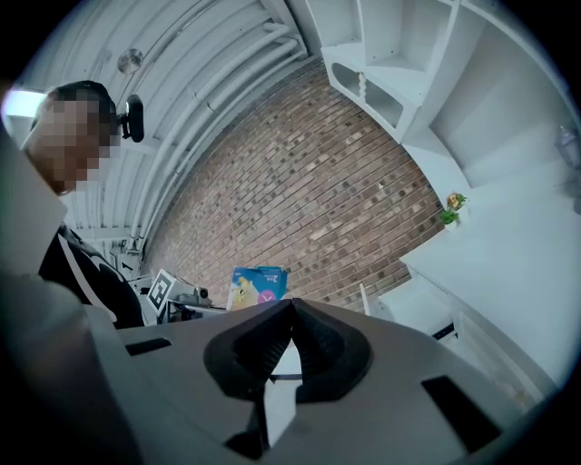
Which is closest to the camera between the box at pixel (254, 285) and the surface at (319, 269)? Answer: The box at pixel (254, 285)
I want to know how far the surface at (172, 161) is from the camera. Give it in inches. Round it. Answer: 44in
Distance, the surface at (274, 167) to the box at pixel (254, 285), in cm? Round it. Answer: 96cm
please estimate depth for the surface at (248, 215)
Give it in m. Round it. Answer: 1.06m
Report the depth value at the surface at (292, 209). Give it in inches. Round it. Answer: 36in
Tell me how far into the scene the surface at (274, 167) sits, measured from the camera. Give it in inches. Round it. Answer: 38in
